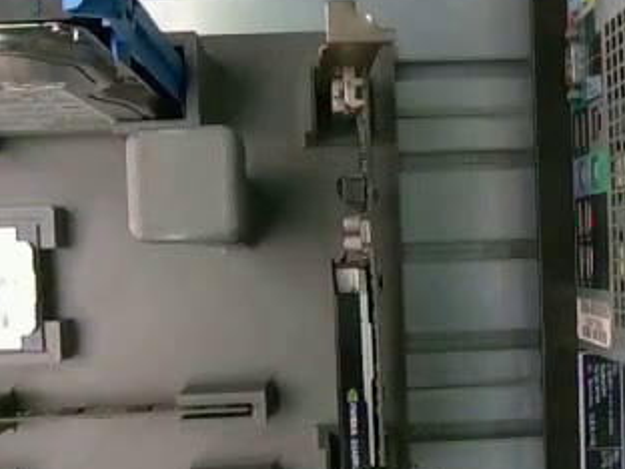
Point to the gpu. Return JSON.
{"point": [355, 359]}
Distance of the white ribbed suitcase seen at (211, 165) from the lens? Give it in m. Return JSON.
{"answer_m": null}
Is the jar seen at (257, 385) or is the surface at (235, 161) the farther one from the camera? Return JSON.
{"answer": null}
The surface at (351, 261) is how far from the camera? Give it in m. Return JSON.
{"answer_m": 0.271}
